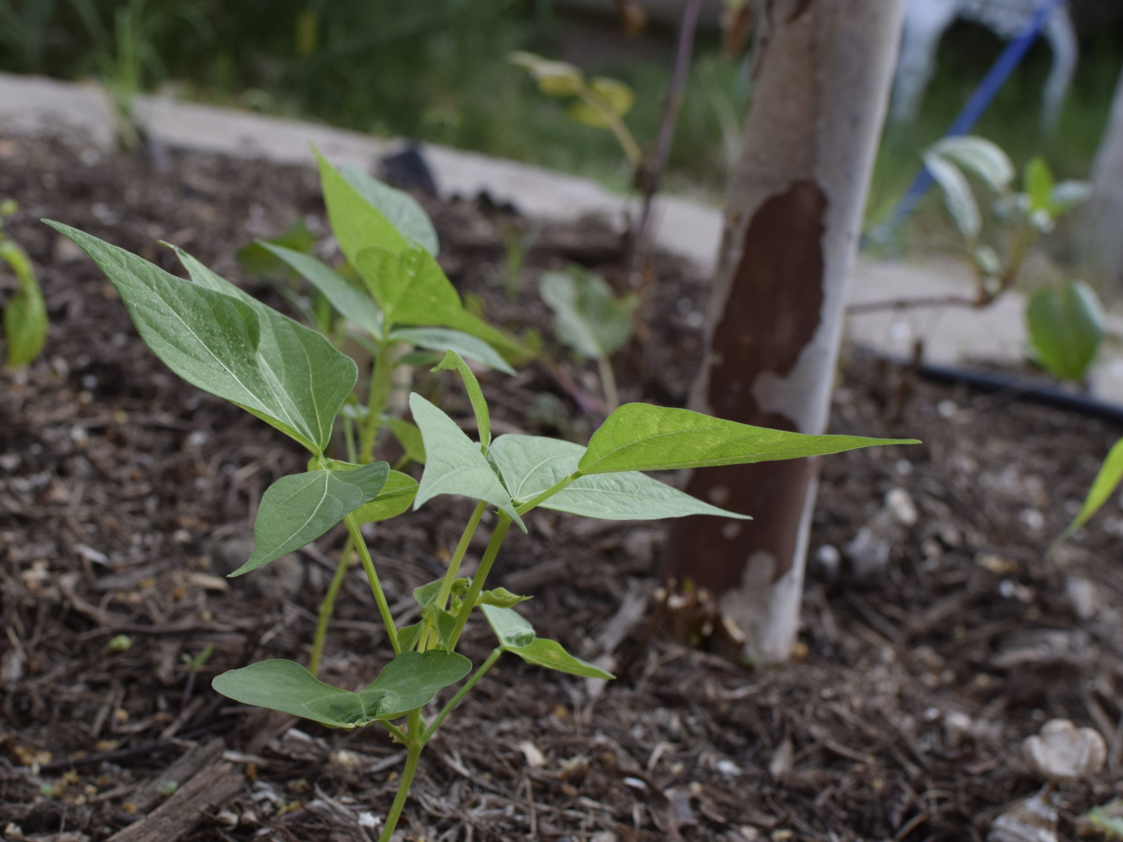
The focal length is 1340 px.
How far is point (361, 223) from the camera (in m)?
0.37
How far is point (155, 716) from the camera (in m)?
0.45
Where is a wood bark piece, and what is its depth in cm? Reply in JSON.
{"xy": [177, 816], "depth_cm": 39.5}
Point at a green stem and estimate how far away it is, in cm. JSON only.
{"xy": [373, 582], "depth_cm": 32.4}
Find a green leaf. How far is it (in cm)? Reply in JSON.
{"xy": [698, 442], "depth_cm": 29.8}
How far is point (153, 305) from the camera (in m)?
0.30
